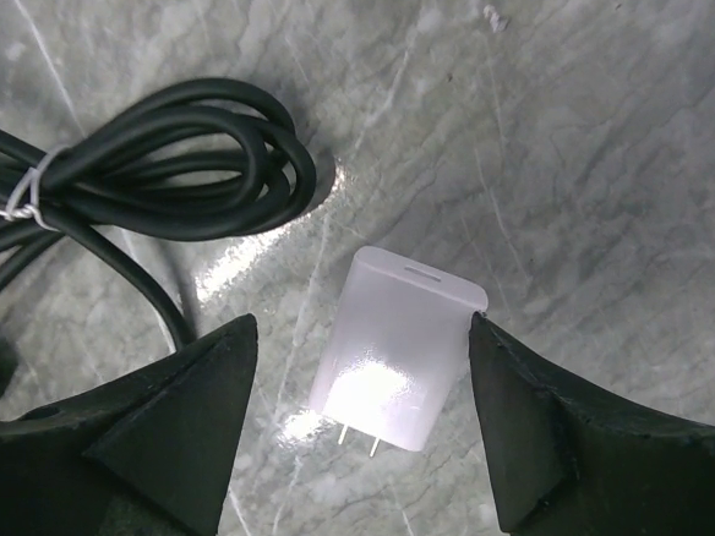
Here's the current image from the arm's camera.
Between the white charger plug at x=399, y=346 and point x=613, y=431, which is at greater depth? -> the white charger plug at x=399, y=346
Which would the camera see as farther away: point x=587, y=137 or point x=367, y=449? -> point x=367, y=449
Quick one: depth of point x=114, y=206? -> 16.7 centimeters
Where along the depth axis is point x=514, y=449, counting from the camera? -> 9.6 centimeters
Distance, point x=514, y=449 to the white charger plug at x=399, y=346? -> 6.4 centimeters
